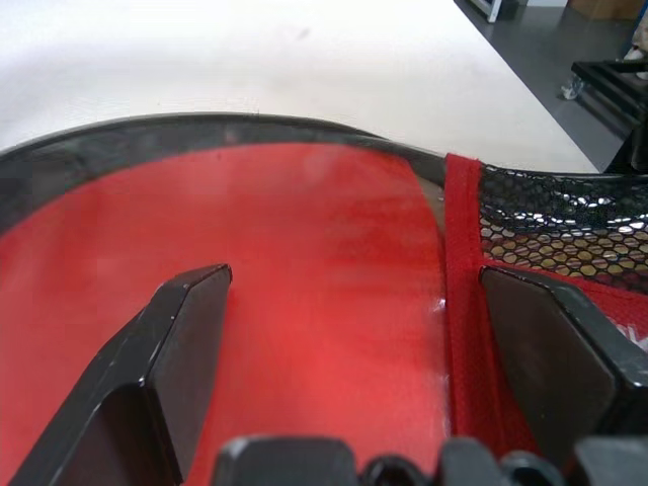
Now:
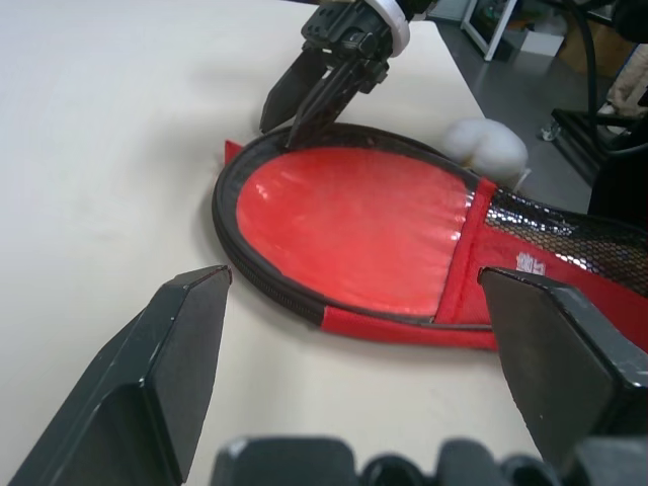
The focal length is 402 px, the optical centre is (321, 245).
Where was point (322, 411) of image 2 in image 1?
out of view
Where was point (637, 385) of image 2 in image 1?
on the gripper
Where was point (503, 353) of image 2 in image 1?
on the gripper
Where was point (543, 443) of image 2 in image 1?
on the gripper
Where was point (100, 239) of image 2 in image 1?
out of view
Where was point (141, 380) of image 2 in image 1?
on the gripper
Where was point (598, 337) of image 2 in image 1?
on the gripper
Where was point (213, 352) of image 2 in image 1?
on the gripper
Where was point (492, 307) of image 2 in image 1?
on the gripper
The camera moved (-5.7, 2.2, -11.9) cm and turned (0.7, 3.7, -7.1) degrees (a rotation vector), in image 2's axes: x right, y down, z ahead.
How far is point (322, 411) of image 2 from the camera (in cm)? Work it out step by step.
Match in image 1: out of view, so can't triangulate
Depth ≈ 16.7 cm
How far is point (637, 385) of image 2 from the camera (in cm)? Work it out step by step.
Match in image 1: it moves with the camera, so can't triangulate
Depth ≈ 5.7 cm
